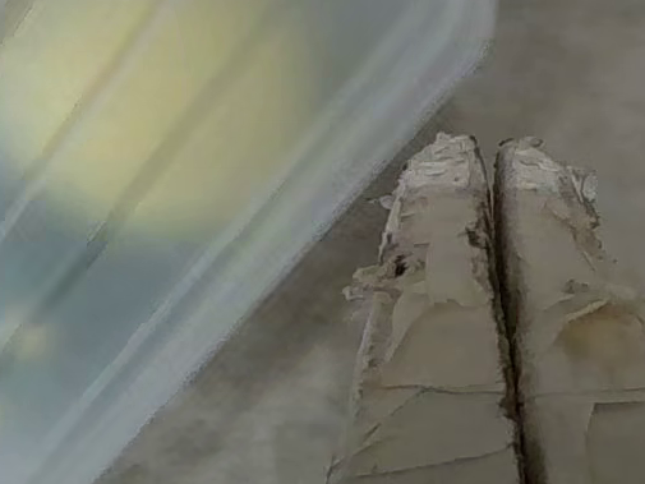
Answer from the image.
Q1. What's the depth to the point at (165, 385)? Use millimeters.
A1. 265 mm

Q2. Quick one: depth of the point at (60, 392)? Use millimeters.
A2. 274 mm

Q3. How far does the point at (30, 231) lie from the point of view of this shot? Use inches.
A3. 9.8 in

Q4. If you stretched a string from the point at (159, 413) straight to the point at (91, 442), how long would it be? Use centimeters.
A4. 2.7 cm

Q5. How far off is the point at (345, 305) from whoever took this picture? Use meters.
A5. 0.247 m

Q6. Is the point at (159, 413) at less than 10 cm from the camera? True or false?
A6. False

